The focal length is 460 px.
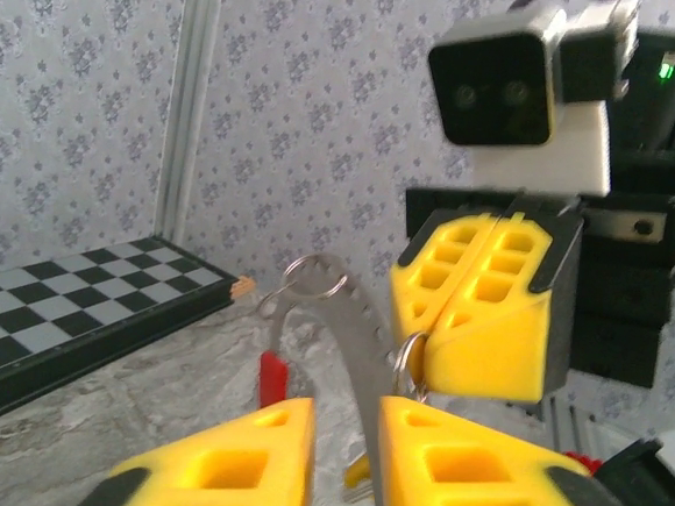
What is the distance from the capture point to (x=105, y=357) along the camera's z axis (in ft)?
1.673

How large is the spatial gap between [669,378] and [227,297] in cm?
64.8

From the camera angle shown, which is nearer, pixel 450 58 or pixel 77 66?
pixel 450 58

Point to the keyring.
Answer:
(339, 285)

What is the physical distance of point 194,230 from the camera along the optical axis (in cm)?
89.1

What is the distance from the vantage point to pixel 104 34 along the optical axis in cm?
63.1

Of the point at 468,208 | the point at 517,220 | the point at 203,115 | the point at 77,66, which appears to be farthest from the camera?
the point at 203,115

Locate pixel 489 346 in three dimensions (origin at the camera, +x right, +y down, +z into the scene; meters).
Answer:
(0.041, 0.025, 0.124)

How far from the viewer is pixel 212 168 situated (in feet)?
2.755

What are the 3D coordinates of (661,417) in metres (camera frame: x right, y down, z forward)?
(0.471, 0.238, 0.655)

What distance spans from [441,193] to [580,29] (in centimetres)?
7.5

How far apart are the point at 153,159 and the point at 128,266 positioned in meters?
0.256

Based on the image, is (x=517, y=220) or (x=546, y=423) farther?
(x=546, y=423)

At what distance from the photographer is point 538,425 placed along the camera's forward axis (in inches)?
25.01

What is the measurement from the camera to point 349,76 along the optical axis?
0.708m

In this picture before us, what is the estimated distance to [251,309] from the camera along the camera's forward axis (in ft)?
2.308

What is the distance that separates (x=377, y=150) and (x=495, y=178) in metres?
0.551

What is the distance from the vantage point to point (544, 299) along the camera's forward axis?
124 millimetres
